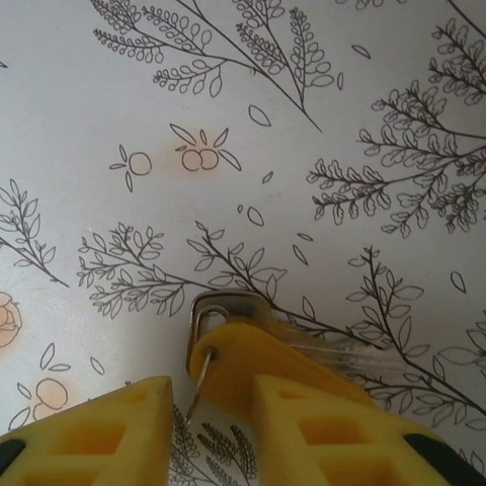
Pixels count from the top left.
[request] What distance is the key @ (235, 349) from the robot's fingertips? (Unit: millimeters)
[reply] Around 13 mm to the key @ (235, 349).
